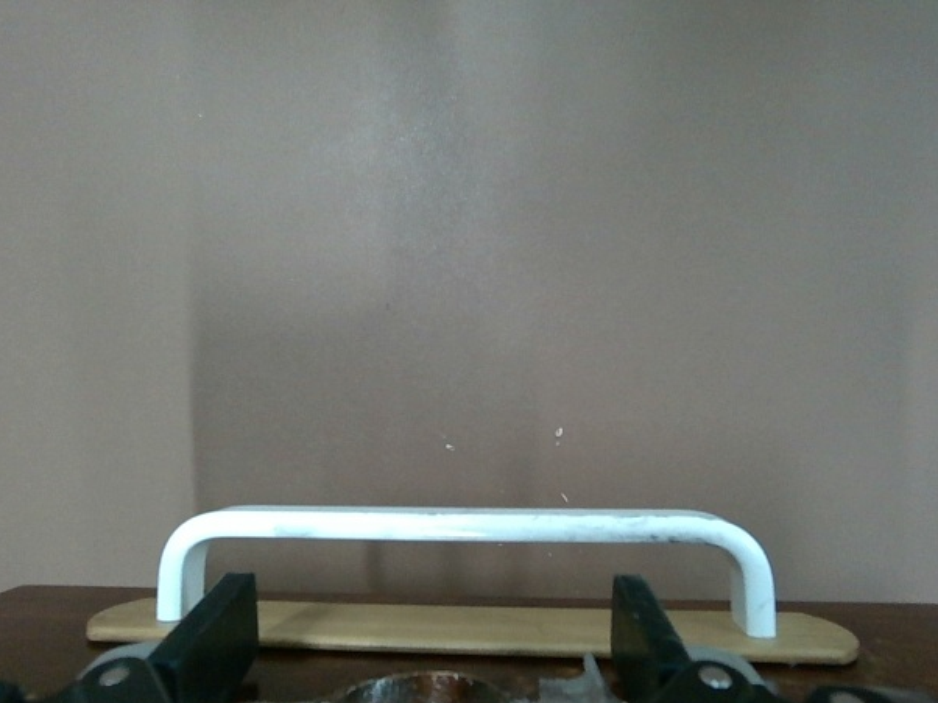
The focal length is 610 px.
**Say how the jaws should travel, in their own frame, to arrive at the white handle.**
3.3 centimetres to the left, 2.2 centimetres up, 0.7 centimetres forward

